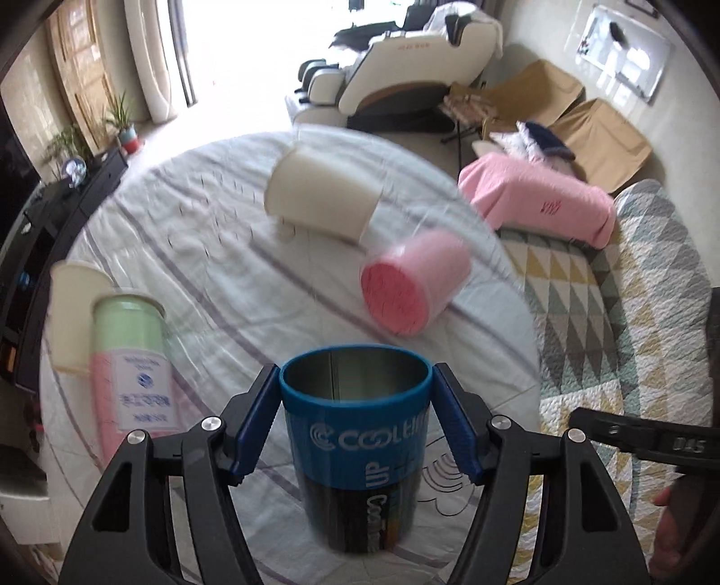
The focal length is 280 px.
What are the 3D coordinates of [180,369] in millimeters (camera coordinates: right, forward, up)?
(-137, 182, -58)

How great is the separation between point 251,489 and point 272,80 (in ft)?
9.800

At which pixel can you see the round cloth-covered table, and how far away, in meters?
(189,234), 0.241 meters

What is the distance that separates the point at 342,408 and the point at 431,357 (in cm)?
13.8

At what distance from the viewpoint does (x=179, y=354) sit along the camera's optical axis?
0.188 meters

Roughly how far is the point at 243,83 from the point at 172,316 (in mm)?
2966

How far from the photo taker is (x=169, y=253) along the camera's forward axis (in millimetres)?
229

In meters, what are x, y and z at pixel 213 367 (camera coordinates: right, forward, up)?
(-0.106, 0.188, -0.054)

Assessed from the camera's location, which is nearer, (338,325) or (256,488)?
(256,488)

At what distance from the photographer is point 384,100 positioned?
1344 millimetres

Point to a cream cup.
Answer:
(74,315)

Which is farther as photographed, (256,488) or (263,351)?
(263,351)

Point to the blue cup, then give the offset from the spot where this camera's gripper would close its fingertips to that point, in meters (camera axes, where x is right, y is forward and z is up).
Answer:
(356, 432), offset (0.001, -0.047, -0.010)

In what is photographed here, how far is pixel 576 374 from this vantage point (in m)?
0.570

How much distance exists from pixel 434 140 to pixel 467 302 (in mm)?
1833

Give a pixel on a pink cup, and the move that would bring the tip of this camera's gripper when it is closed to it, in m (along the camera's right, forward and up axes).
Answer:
(414,288), offset (0.038, 0.039, 0.039)

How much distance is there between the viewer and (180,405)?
0.169 m

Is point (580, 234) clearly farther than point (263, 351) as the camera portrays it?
Yes

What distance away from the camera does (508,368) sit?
20.5 centimetres

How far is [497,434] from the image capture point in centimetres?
6.5

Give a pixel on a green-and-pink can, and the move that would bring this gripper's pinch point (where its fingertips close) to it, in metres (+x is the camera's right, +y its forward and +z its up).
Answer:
(131, 360), offset (-0.139, -0.002, -0.005)

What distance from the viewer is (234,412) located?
0.077 metres
